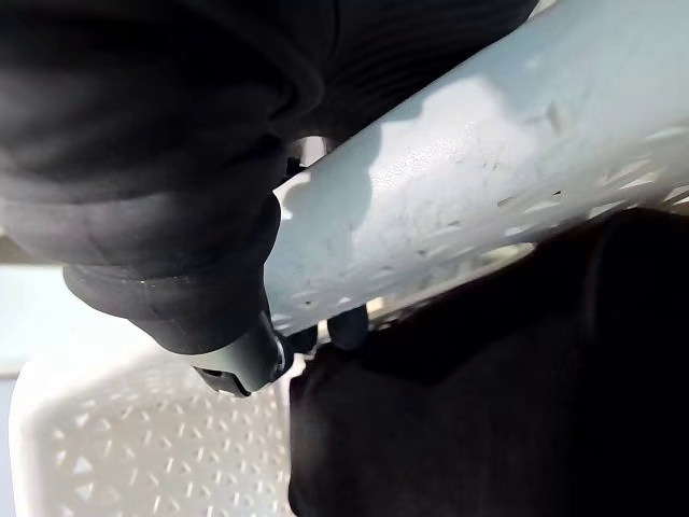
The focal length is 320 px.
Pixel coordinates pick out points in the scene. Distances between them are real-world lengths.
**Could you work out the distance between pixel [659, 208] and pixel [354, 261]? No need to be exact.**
Around 103 millimetres, point to point.

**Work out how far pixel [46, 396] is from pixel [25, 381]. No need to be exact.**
Roughly 11 millimetres.

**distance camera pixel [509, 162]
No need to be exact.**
Its depth is about 68 millimetres.

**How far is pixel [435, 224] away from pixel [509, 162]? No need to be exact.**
Just about 21 millimetres.

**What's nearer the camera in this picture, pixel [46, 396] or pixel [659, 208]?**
Pixel [659, 208], it seems.

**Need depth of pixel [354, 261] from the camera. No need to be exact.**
The camera is 89 millimetres from pixel [354, 261].

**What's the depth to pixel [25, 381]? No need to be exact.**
Roughly 137 millimetres from the viewpoint.

